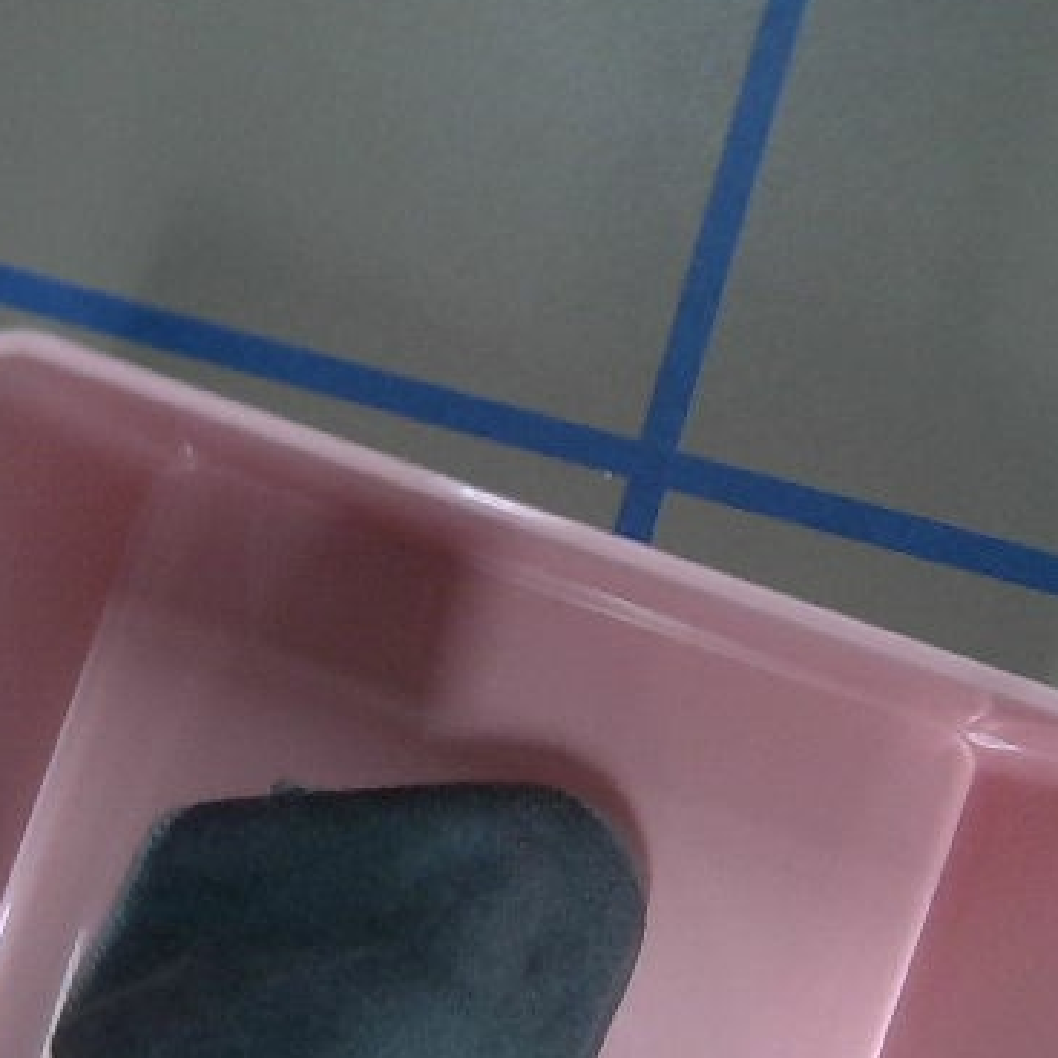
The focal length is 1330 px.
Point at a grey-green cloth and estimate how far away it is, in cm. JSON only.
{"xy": [337, 1010], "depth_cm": 28.7}
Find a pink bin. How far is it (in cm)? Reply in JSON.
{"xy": [148, 599], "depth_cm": 34.1}
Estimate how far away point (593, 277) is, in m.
0.345
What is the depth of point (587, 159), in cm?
34.6
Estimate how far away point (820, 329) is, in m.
0.344
